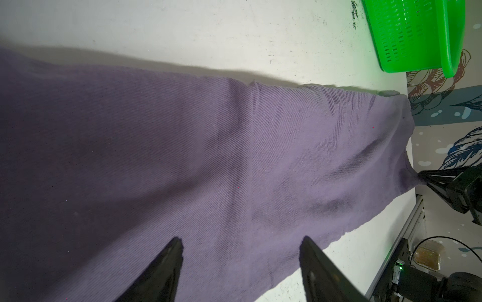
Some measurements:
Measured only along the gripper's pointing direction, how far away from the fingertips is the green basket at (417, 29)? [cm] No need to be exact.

27 cm

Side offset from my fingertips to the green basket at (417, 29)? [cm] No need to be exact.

Right: 30 cm

